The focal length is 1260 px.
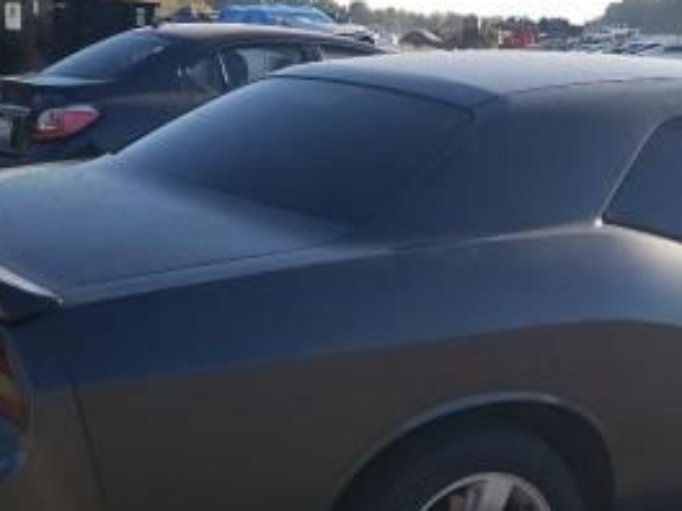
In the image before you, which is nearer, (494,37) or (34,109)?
(34,109)

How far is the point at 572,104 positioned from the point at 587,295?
622 millimetres

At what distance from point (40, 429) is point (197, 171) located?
1311 millimetres

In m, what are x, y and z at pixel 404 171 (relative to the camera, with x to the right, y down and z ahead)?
(0.16, -0.21, 3.20)

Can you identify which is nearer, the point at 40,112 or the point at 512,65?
the point at 512,65

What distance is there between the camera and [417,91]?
3630 millimetres

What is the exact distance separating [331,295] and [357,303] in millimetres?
59

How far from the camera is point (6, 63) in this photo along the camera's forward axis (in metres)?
26.4

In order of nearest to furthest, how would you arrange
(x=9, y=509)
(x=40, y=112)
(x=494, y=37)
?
(x=9, y=509), (x=40, y=112), (x=494, y=37)

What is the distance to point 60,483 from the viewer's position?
253cm

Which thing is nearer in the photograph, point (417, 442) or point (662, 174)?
point (417, 442)

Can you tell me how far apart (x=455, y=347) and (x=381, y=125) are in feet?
2.80

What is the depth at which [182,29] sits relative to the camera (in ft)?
27.7

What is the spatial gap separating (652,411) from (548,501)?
1.23ft

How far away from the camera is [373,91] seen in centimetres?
374

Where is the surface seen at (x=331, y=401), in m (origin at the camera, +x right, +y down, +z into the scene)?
(-0.02, 0.31, 2.74)

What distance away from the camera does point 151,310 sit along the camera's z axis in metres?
2.65

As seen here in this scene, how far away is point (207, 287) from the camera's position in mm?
2733

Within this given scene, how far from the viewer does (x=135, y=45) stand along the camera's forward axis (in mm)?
8308

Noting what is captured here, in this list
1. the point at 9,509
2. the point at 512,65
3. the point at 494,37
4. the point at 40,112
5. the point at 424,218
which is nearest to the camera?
the point at 9,509

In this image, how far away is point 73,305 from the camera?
103 inches

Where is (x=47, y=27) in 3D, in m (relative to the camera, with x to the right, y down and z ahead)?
(-5.54, -4.34, 25.91)

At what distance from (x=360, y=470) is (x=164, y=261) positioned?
24.8 inches
